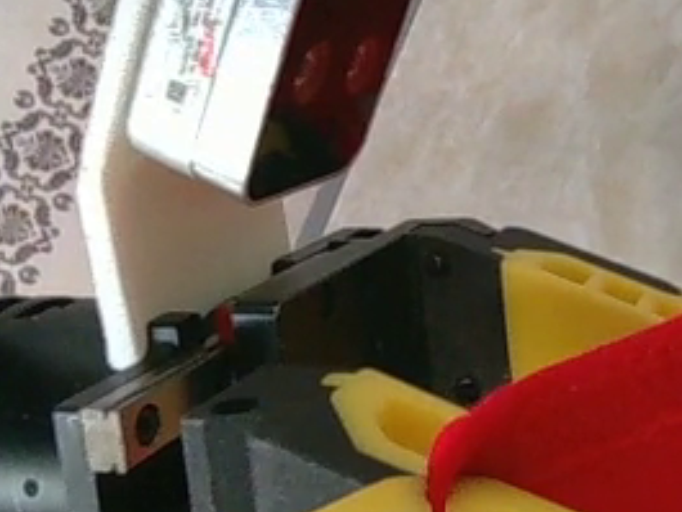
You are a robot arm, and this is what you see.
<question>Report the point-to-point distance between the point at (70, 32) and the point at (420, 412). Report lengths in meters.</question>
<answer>0.689 metres</answer>
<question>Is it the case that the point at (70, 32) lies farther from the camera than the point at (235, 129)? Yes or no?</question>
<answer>yes</answer>
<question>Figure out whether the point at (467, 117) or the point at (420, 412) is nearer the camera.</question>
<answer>the point at (420, 412)</answer>
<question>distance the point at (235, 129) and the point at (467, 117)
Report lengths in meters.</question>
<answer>0.500 metres</answer>
